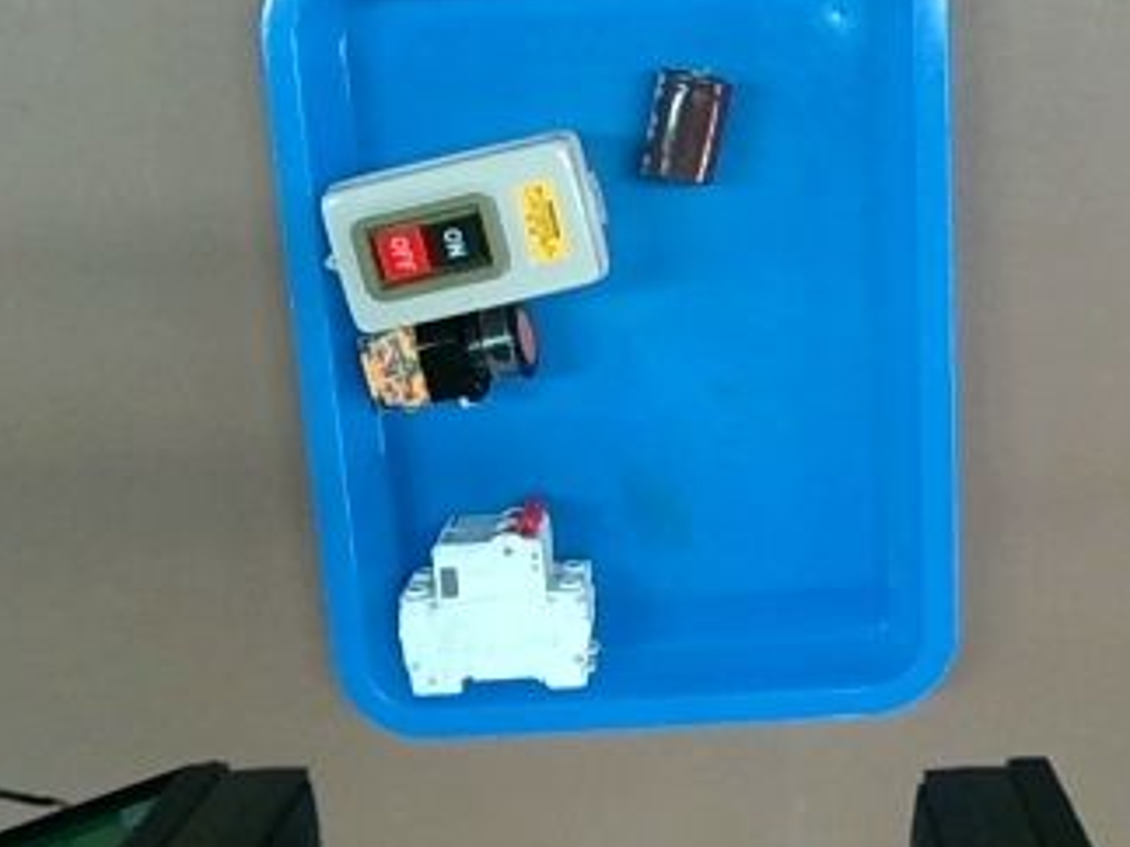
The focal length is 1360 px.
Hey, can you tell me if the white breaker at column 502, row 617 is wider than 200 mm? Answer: no
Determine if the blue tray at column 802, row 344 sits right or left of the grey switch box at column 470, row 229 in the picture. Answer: right
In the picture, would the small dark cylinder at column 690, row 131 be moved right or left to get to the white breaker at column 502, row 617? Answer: left
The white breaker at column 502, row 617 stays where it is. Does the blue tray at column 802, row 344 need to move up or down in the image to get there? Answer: down
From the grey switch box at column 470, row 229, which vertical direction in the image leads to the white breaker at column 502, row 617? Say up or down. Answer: down
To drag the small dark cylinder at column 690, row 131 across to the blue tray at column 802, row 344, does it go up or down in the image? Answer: down
